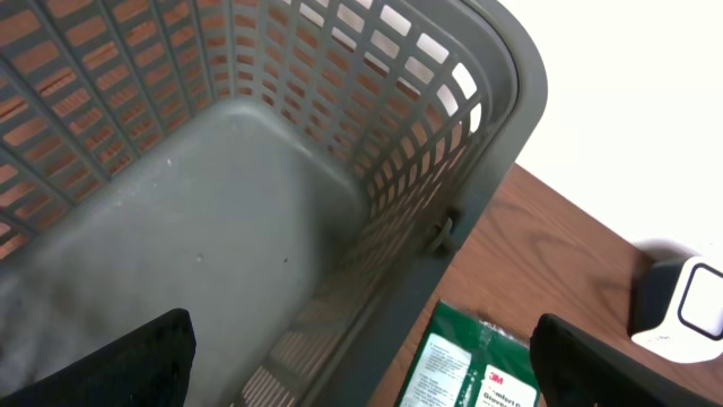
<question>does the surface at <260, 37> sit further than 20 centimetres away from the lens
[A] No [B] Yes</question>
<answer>B</answer>
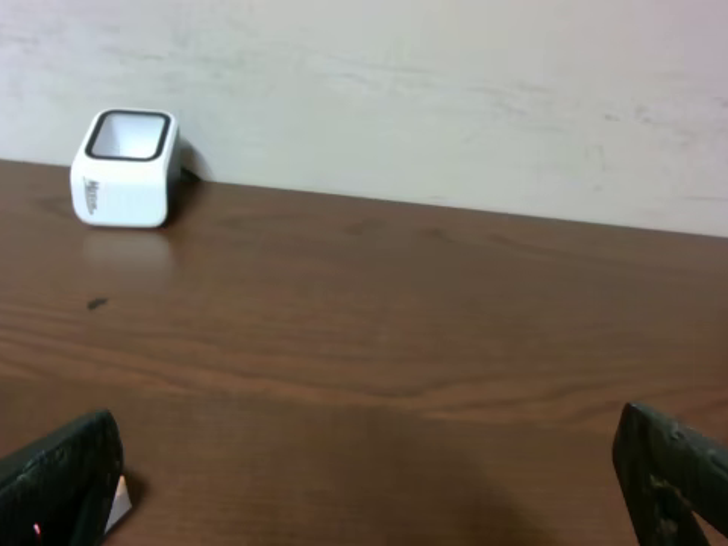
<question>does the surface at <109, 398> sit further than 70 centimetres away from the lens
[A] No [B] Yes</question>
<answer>A</answer>
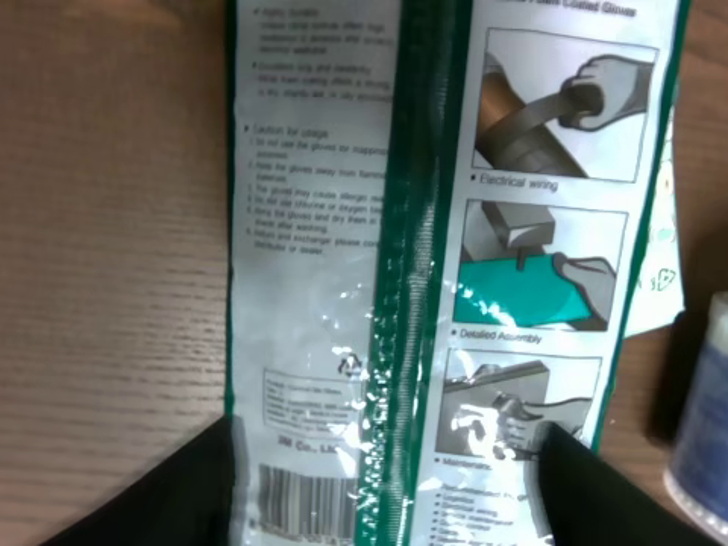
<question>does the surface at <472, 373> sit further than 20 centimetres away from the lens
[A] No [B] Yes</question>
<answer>A</answer>
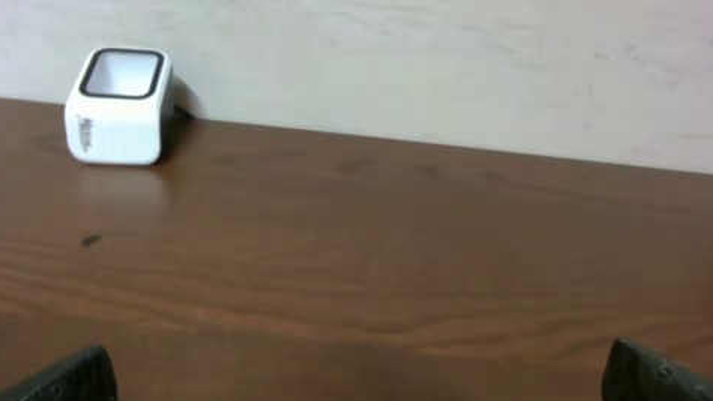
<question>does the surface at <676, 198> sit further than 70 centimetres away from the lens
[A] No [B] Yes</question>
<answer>A</answer>
